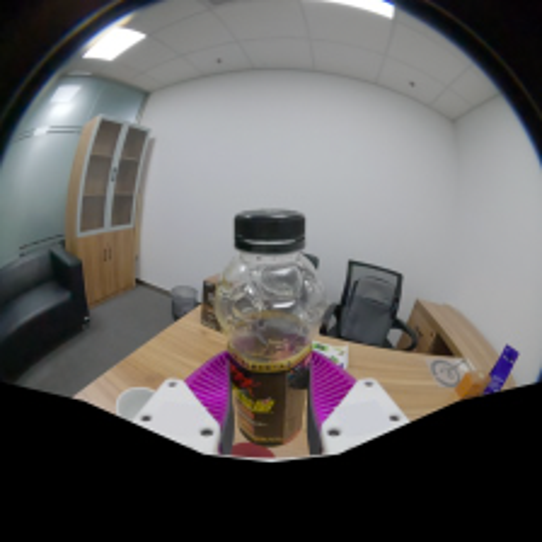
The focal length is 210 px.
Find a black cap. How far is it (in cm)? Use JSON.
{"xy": [269, 231], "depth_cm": 9.1}
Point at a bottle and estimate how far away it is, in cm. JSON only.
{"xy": [269, 327], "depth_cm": 9.2}
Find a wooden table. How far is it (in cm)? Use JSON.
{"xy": [165, 354], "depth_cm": 44.9}
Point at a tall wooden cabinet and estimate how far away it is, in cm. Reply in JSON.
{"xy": [107, 206], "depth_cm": 152.9}
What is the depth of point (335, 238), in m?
1.62
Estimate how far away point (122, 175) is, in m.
1.58
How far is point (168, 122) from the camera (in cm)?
170.8
